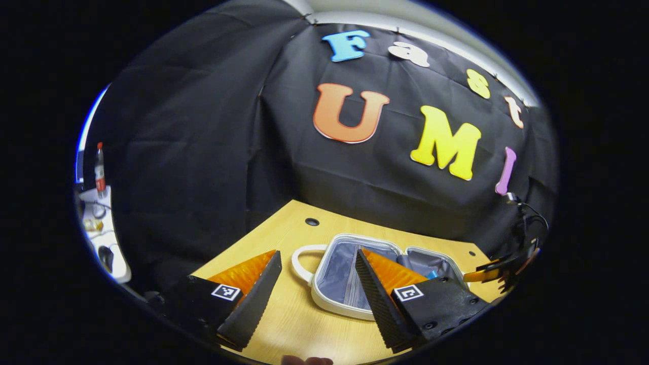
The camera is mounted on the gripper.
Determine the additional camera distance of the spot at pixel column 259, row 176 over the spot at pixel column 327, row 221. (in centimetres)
11.4 cm

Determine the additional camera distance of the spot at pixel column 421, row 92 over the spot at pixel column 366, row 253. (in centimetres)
38.0 cm

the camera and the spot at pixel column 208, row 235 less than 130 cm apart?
Yep

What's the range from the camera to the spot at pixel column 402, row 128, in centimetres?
56.5 cm

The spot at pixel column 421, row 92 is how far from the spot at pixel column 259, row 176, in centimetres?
86.5 cm

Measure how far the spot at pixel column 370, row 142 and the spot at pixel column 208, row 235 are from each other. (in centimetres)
84.7 cm

